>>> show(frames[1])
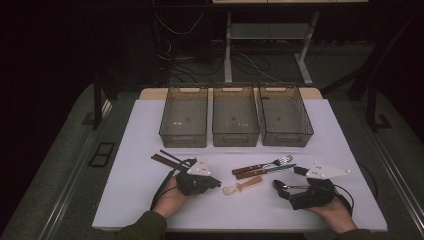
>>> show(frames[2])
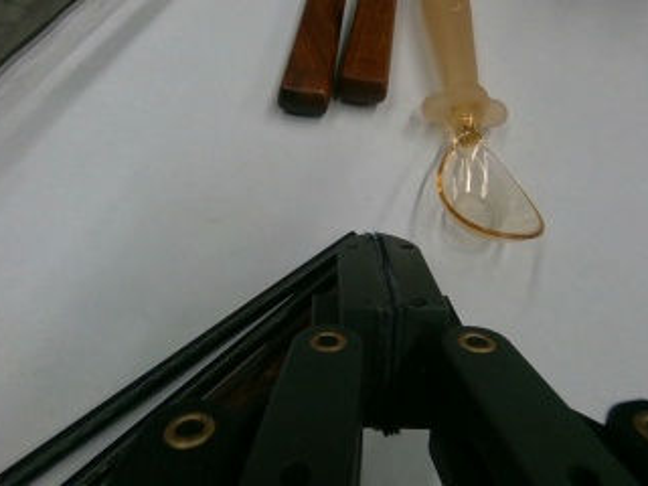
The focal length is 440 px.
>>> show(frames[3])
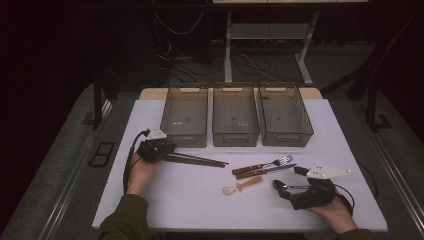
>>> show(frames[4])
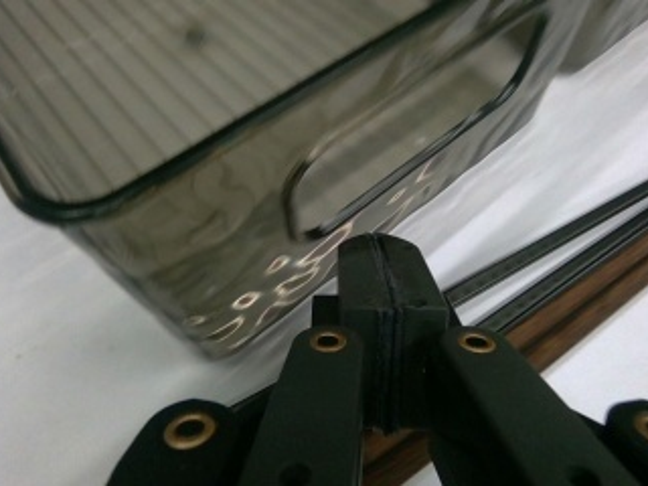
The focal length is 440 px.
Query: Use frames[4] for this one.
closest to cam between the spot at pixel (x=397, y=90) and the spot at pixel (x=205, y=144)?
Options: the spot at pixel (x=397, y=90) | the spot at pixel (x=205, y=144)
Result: the spot at pixel (x=205, y=144)
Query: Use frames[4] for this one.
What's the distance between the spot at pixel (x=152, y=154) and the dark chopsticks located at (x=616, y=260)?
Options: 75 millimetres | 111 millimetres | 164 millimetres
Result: 164 millimetres
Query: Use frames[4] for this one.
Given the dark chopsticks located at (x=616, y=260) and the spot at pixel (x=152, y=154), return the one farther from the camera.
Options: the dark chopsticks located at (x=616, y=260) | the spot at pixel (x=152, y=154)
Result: the spot at pixel (x=152, y=154)
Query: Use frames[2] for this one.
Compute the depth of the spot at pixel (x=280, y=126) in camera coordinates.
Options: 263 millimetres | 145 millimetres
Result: 145 millimetres
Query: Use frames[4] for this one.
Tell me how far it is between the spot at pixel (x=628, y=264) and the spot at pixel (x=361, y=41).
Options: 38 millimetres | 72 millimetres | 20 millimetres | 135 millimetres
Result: 135 millimetres
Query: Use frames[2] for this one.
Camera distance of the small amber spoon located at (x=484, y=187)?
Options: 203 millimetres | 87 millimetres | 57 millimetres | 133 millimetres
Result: 133 millimetres
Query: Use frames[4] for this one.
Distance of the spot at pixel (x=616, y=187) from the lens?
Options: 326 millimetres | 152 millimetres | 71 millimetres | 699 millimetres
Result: 152 millimetres
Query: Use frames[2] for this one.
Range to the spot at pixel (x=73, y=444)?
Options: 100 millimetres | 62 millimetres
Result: 100 millimetres
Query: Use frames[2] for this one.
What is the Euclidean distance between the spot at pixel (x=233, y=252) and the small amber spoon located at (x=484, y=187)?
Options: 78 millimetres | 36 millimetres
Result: 78 millimetres
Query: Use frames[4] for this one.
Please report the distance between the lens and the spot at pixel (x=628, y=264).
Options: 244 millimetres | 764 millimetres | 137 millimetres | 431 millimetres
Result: 137 millimetres
